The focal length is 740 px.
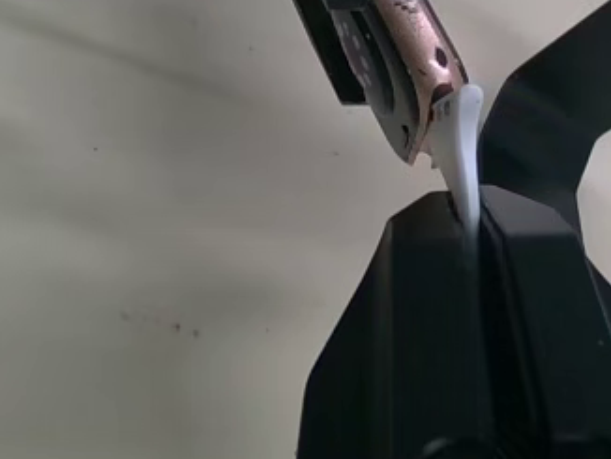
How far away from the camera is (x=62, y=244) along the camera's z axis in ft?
0.572

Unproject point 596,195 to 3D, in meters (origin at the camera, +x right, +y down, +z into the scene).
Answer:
(0.127, -0.014, 0.316)

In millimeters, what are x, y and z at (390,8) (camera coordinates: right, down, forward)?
(11, -29, 94)

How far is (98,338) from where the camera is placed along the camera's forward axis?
0.555 feet

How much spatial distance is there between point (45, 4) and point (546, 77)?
0.179 m

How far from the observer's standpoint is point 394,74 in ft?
0.315

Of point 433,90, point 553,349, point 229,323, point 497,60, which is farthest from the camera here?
point 497,60

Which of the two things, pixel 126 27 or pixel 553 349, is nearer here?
pixel 553 349

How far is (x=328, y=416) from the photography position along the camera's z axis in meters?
0.066

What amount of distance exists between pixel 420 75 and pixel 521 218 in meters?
0.025

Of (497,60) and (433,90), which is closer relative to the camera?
(433,90)

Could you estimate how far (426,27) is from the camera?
0.306 feet

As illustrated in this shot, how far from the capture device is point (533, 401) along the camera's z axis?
0.060 meters

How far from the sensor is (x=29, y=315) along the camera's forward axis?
0.539ft

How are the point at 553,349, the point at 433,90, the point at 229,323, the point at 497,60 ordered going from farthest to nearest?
the point at 497,60 > the point at 229,323 > the point at 433,90 > the point at 553,349

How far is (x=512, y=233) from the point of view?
0.244 ft

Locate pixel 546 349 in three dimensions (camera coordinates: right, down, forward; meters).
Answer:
(0.020, 0.010, 0.063)

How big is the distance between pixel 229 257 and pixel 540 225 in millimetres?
127

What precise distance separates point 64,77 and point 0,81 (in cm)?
1.6

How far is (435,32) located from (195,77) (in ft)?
0.436

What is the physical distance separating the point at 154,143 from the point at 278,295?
0.168ft

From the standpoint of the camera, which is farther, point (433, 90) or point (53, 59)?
point (53, 59)

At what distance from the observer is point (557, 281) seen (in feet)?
0.225
